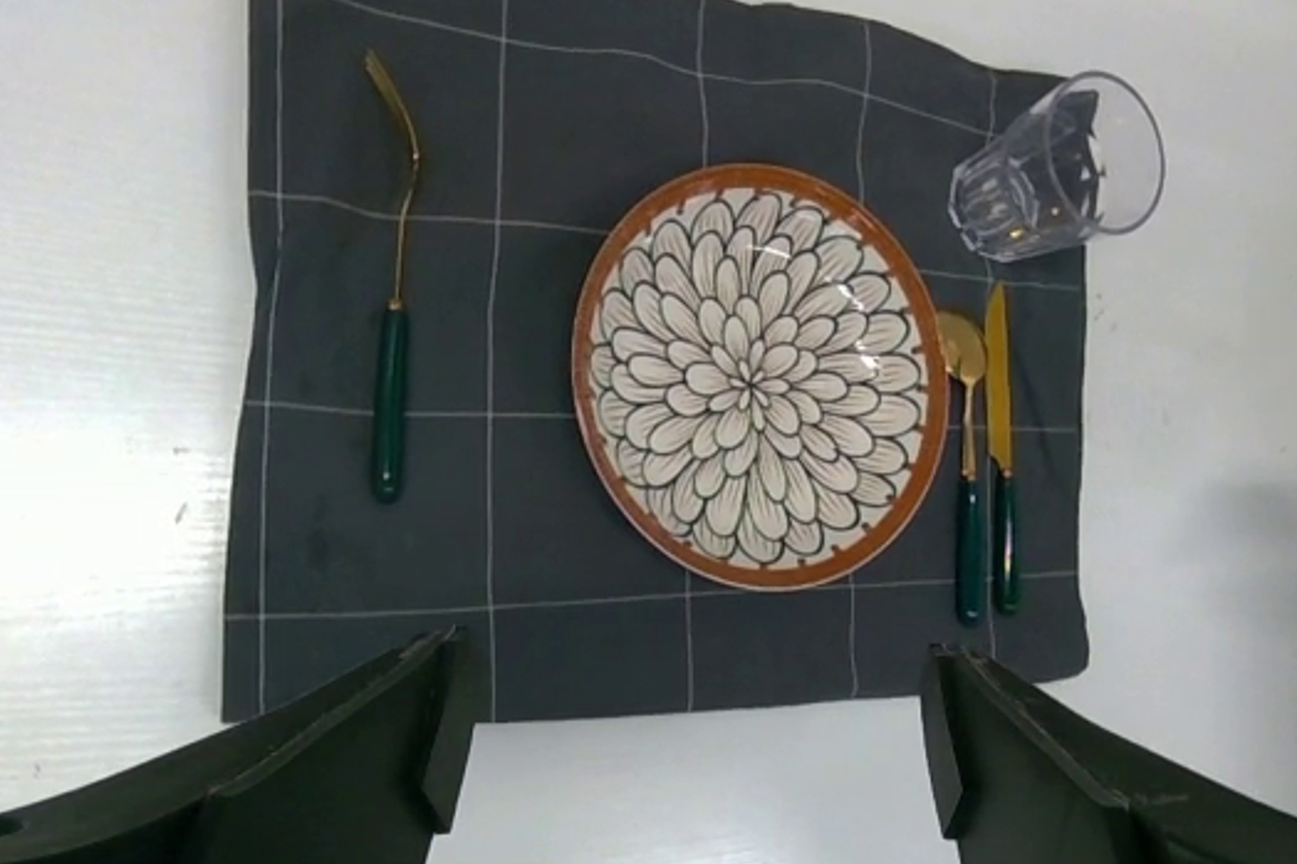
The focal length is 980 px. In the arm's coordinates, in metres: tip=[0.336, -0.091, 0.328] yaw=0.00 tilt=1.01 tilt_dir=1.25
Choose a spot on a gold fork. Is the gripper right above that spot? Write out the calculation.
Gold fork: pixel (394, 323)
Where the gripper would land: (404, 618)
Error right in the picture ≈ -0.009 m
Error up in the picture ≈ 0.129 m
Picture right, in the arm's axes = (cos(yaw), sin(yaw)) = (cos(0.00), sin(0.00)) = (1.000, 0.000)
Picture up, in the arm's axes = (-sin(yaw), cos(yaw)) = (0.000, 1.000)
Move = error right × picture right + error up × picture up = -0.009 × (1.000, 0.000) + 0.129 × (0.000, 1.000) = (-0.009, 0.129) m
Goal = tip + move = (0.336, -0.091) + (-0.009, 0.129) = (0.327, 0.038) m
Distance to move = √((-0.009)² + 0.129²) = 0.129 m
Lined up (within 0.02 m)? 0.129 ≥ 0.02, so no
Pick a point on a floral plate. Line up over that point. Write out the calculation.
Floral plate: pixel (758, 360)
Where the gripper would land: (404, 618)
Error right in the picture ≈ 0.170 m
Error up in the picture ≈ 0.133 m
Picture right, in the arm's axes = (cos(yaw), sin(yaw)) = (cos(0.00), sin(0.00)) = (1.000, 0.000)
Picture up, in the arm's axes = (-sin(yaw), cos(yaw)) = (0.000, 1.000)
Move = error right × picture right + error up × picture up = 0.170 × (1.000, 0.000) + 0.133 × (0.000, 1.000) = (0.170, 0.133) m
Goal = tip + move = (0.336, -0.091) + (0.170, 0.133) = (0.506, 0.042) m
Distance to move = √(0.170² + 0.133²) = 0.216 m
Lined up to begin with (within 0.02 m)? 0.216 ≥ 0.02, so no
